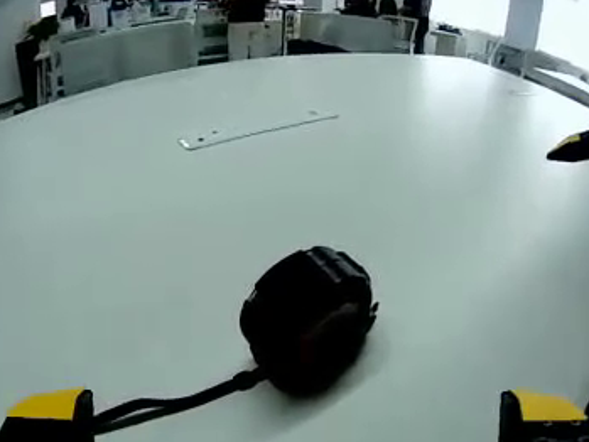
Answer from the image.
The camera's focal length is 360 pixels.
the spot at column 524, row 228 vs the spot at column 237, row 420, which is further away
That would be the spot at column 524, row 228.
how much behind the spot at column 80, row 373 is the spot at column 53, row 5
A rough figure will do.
About 400 cm.
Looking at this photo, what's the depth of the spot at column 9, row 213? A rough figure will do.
38 cm or so.
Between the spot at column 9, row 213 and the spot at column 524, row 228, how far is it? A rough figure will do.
Just about 69 cm.
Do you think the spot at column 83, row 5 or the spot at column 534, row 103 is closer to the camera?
The spot at column 534, row 103 is in front.
